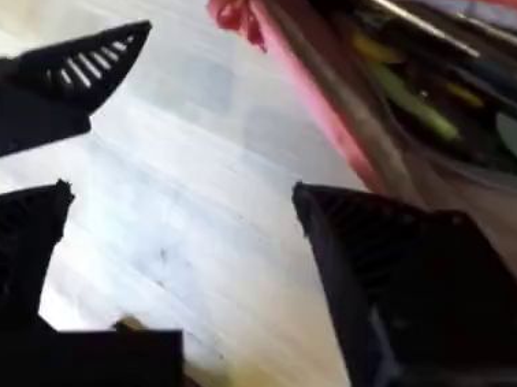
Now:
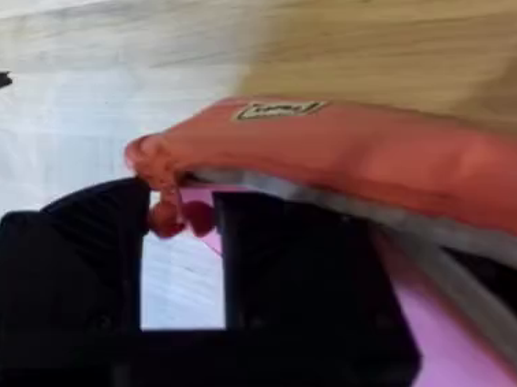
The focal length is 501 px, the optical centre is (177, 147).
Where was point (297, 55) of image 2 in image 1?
out of view
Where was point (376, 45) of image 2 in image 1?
out of view
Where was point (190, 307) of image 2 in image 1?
[236, 67]
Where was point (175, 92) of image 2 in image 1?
out of view
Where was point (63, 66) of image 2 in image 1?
out of view
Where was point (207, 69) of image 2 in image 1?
out of view
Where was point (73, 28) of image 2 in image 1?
out of view
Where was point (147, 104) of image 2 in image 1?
out of view
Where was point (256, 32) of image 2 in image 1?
out of view
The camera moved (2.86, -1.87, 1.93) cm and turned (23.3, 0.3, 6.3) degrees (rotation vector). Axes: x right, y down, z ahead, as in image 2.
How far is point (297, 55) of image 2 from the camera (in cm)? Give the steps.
Same point in image 1: out of view, so can't triangulate
Depth by eye ≈ 25.0 cm
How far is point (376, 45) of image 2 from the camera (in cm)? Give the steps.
Same point in image 1: out of view, so can't triangulate
Depth by eye ≈ 22.6 cm
